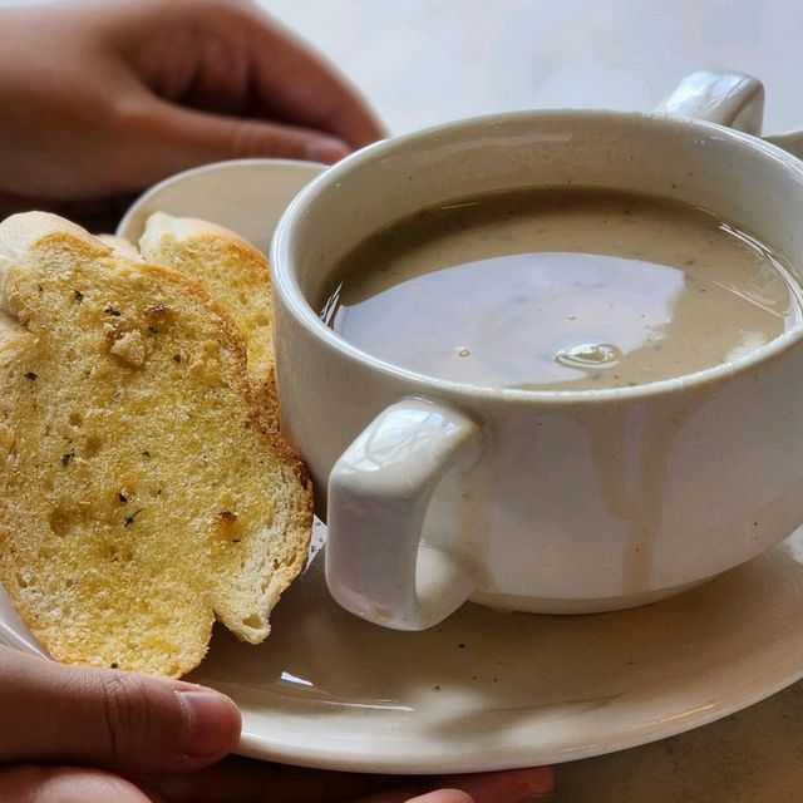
1. What would a ruler say the creamy soup near column 562, row 290 is, lengthwise? Reply in plain English.
I'd put the creamy soup near column 562, row 290 at 9.8cm.
2. Next: overall length of the bowl handle near column 397, row 516. Reply in plain English.
Around 3.9cm, longest side.
3. The white plate near column 227, row 197 — depth? Reply in plain English.
48.3cm from the camera.
4. Depth reading at the toasted bread near column 225, row 285? Reply in plain English.
Roughly 41.6cm.
